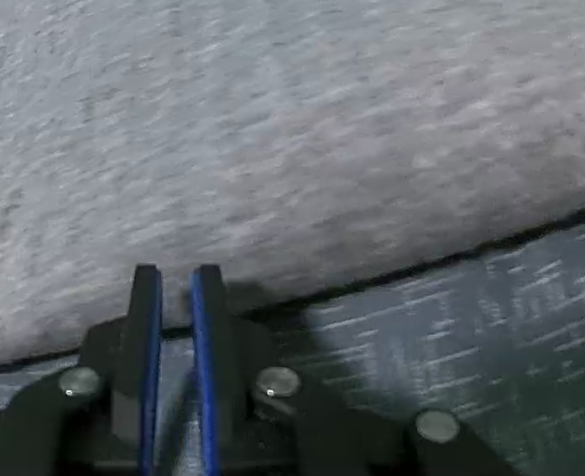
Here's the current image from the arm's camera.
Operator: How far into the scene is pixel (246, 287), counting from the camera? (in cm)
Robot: 13.4
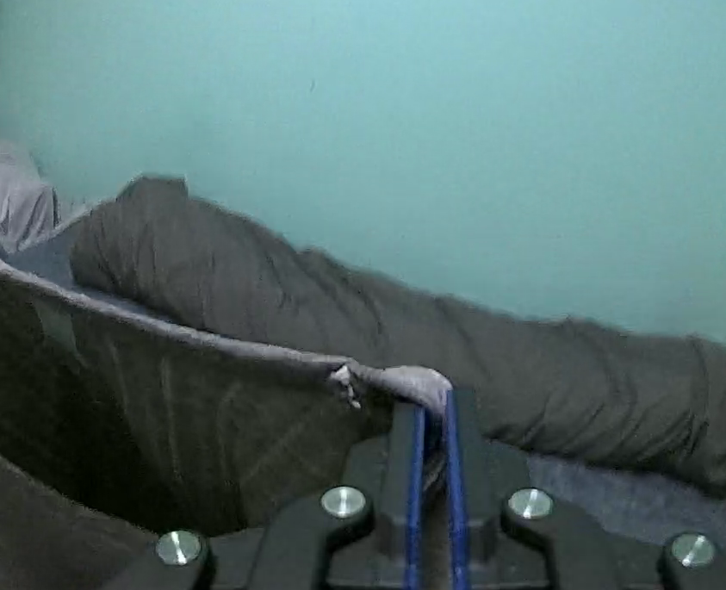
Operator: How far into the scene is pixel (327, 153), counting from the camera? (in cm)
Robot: 119.6
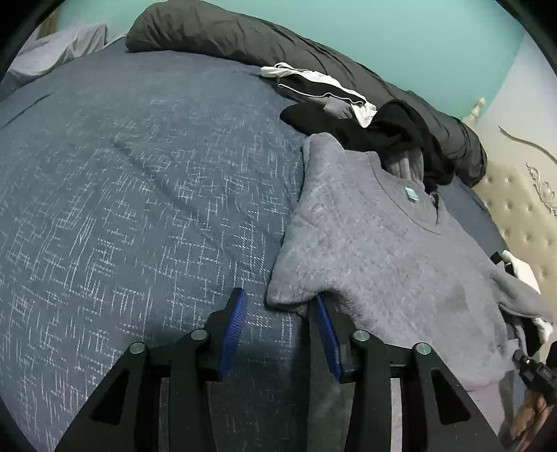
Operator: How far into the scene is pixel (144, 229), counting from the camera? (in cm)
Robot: 11.4
